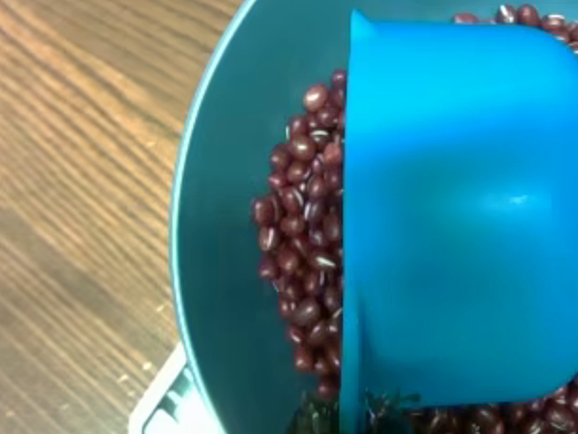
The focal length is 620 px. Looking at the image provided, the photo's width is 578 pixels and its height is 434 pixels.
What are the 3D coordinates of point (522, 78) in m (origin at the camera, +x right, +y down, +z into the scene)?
(0.042, -0.025, 0.105)

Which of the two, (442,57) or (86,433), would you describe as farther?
(86,433)

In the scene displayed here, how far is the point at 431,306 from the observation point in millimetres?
100

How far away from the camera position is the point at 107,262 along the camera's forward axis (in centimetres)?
25.4

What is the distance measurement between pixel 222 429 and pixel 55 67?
0.634 feet

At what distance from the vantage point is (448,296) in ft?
0.33

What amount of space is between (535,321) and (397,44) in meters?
0.06

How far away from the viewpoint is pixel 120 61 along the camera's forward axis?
26.0 cm

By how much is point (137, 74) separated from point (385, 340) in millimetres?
191

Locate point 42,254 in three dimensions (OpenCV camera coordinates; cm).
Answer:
(-9.8, 1.5, 26.2)

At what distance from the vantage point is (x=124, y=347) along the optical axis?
24.9 centimetres

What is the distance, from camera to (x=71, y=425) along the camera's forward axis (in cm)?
25.3

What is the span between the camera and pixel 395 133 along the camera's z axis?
0.10 meters

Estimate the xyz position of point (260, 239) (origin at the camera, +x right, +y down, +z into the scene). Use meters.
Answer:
(-0.007, 0.006, 0.166)

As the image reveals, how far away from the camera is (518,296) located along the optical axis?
0.10m

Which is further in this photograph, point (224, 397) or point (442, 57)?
point (224, 397)

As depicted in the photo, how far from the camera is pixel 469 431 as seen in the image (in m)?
0.17

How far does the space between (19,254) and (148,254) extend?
0.06m

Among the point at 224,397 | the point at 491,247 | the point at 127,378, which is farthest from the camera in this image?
the point at 127,378

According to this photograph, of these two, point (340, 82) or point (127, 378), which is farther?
point (127, 378)

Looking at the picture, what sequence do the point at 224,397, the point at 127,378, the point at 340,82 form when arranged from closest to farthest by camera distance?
the point at 224,397, the point at 340,82, the point at 127,378

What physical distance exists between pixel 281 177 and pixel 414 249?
0.244 feet

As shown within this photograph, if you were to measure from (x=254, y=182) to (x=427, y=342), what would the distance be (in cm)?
7.6
